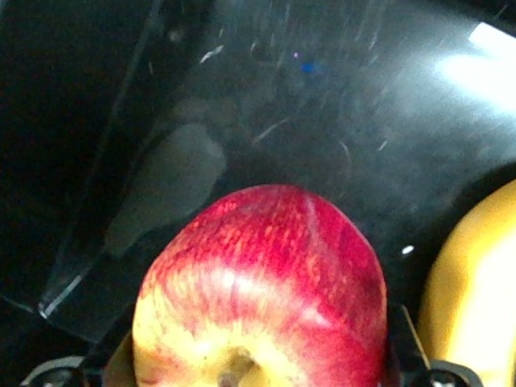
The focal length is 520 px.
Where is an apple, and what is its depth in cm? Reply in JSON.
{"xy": [260, 322], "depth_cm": 11.1}
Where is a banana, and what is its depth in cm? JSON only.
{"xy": [503, 255], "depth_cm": 20.2}
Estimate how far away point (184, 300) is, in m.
0.116
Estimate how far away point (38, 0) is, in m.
0.150
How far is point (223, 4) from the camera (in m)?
0.225
